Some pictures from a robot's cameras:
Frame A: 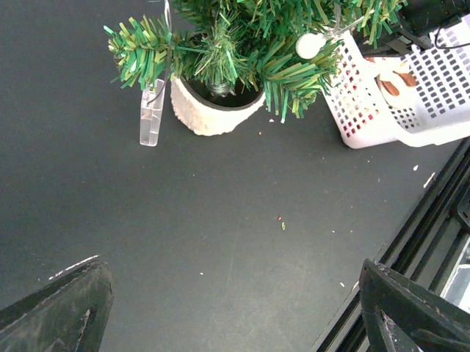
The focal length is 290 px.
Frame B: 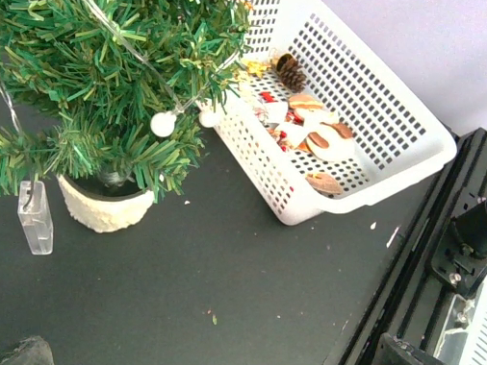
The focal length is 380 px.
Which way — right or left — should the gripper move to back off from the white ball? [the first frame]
left
